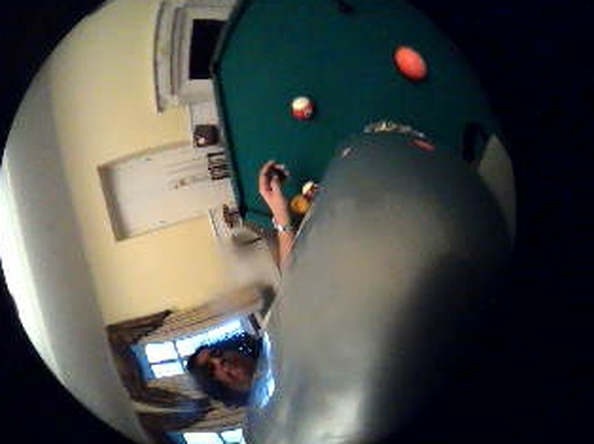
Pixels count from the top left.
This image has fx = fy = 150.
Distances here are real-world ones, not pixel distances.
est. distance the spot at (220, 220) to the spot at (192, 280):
4.2 feet
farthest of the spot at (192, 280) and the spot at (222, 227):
the spot at (222, 227)
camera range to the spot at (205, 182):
8.0 feet
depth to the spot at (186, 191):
7.4 feet
